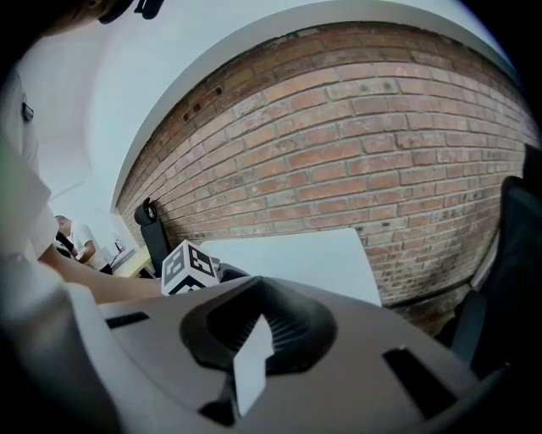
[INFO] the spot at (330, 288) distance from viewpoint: 26.4 centimetres
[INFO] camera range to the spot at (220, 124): 39.5 centimetres
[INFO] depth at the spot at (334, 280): 27.6 centimetres
